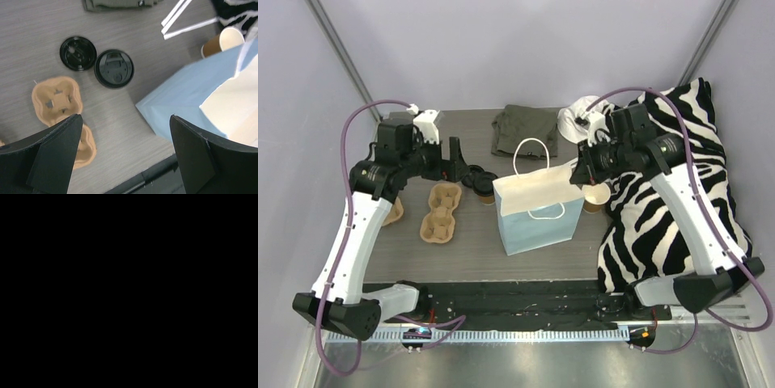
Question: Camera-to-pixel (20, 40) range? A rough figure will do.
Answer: 38 cm

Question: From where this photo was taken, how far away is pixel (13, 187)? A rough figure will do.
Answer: 6 cm

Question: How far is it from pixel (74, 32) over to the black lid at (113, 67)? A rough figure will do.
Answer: 18 cm

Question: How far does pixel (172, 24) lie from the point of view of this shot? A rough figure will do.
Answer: 50 cm

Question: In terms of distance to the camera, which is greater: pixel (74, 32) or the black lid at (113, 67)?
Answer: pixel (74, 32)

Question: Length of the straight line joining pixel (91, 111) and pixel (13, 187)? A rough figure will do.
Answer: 36 cm

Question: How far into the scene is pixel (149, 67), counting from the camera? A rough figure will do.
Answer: 47 cm

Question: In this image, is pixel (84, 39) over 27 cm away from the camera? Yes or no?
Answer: yes

